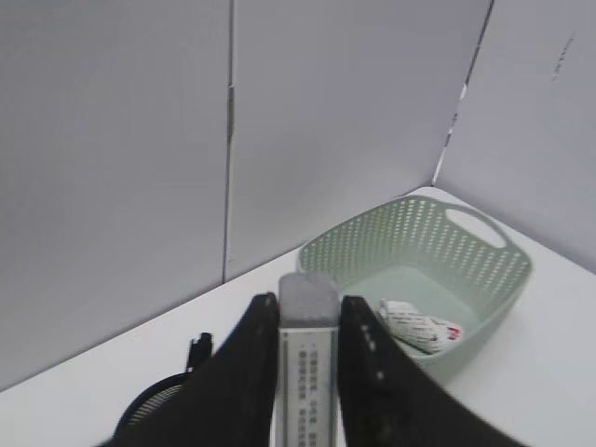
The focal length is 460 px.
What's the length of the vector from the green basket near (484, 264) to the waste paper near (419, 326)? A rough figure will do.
Approx. 4 inches
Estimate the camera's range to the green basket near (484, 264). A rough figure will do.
Approx. 19 inches
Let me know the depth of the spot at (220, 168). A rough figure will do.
Approx. 16 inches
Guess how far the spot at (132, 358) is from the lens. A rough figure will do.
Approx. 16 inches
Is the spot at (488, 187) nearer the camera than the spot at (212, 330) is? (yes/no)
No
